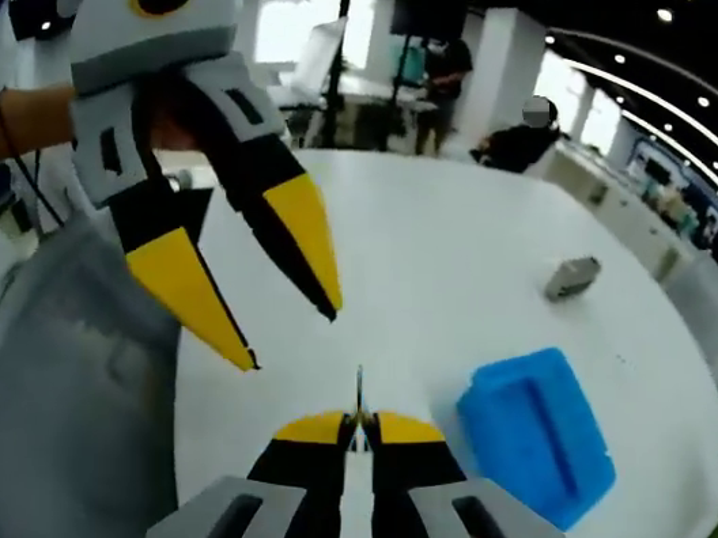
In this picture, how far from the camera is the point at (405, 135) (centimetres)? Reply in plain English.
Looking through the camera, the point at (405, 135) is about 214.5 centimetres away.
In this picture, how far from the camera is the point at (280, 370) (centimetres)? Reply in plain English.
Looking through the camera, the point at (280, 370) is about 24.7 centimetres away.
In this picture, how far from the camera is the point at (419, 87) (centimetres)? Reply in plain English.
Looking through the camera, the point at (419, 87) is about 148.2 centimetres away.
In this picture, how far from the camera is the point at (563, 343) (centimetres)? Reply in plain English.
Looking through the camera, the point at (563, 343) is about 32.1 centimetres away.
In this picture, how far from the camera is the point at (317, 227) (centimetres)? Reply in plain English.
Looking through the camera, the point at (317, 227) is about 9.8 centimetres away.
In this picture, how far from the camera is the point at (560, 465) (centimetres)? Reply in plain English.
Looking through the camera, the point at (560, 465) is about 19.0 centimetres away.
